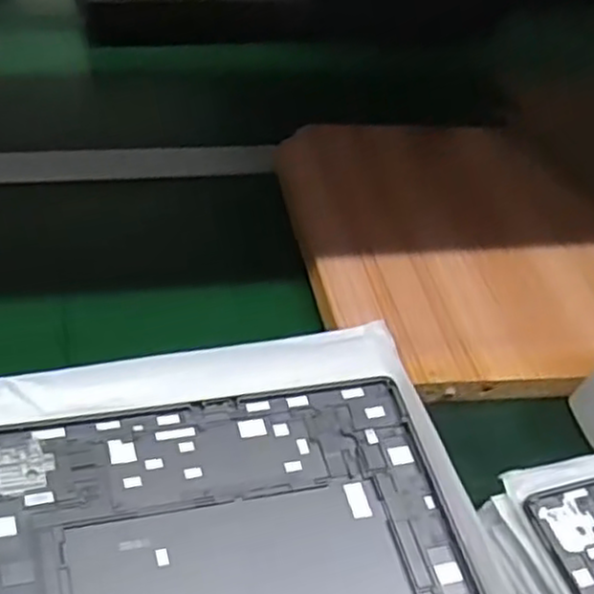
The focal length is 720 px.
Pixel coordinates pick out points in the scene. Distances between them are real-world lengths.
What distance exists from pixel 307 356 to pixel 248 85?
69.9 cm

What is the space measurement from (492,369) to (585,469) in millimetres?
108

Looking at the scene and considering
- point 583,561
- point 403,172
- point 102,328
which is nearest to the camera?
point 583,561

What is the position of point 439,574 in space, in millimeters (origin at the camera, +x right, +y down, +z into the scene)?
(78, 153, 392)

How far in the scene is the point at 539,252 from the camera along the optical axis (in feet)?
2.33

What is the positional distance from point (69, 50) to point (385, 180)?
0.64 m

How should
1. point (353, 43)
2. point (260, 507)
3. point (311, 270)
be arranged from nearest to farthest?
point (260, 507) < point (311, 270) < point (353, 43)

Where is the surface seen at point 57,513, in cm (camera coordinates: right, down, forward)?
(-12.6, 11.4, 35.5)

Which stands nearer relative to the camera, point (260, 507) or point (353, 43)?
point (260, 507)

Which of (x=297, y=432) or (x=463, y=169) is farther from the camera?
(x=463, y=169)

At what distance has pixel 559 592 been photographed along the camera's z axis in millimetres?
441

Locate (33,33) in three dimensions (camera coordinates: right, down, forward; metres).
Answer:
(-0.412, -0.404, 1.129)

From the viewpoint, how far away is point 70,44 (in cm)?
114.4

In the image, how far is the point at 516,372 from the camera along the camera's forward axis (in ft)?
1.93

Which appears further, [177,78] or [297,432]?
[177,78]

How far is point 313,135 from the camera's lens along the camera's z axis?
81.1 cm

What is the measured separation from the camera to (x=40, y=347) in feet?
1.88

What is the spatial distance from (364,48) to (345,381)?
743 millimetres

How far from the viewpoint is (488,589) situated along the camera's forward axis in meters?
0.39

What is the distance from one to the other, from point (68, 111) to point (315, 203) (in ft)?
1.61

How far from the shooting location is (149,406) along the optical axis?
0.41 meters

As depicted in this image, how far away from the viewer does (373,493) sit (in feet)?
1.35

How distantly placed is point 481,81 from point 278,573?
90.9cm
